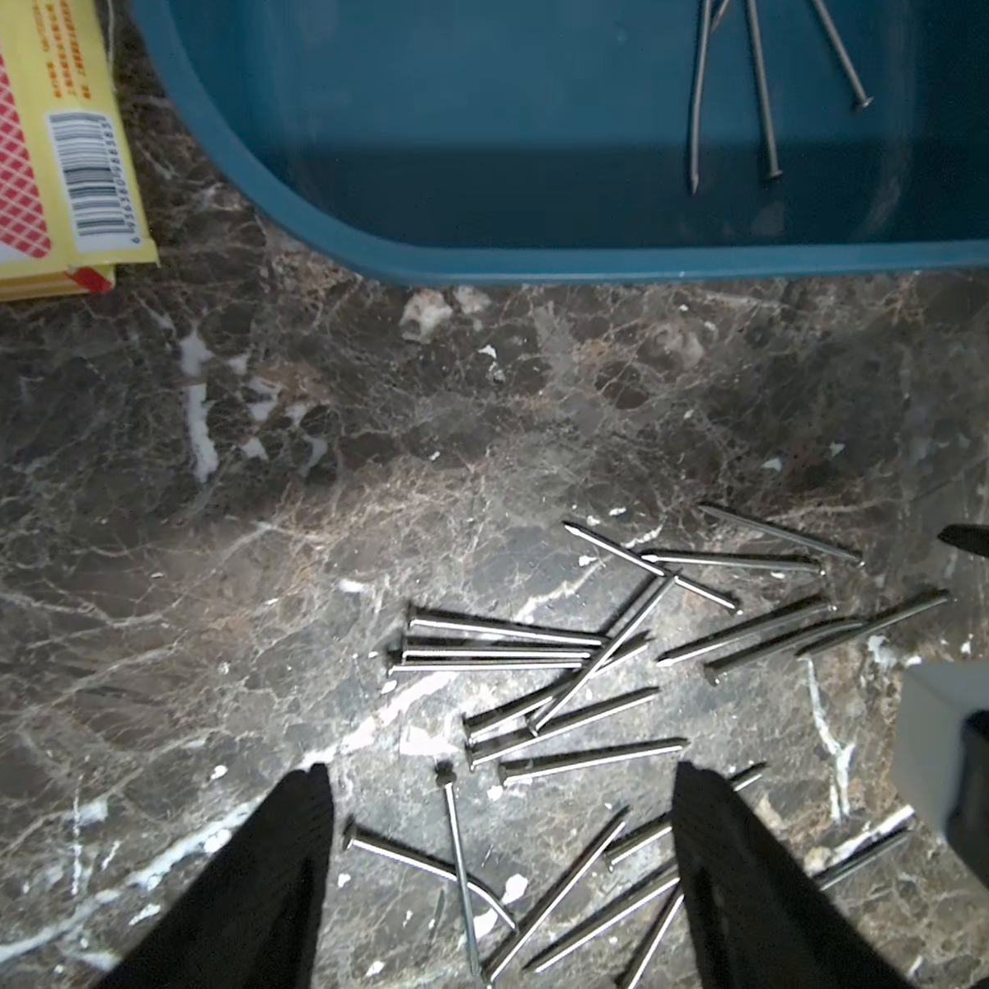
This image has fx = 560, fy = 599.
Quick one: fingertip distance to the storage box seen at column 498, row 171 in millimetres? Digits only. 157
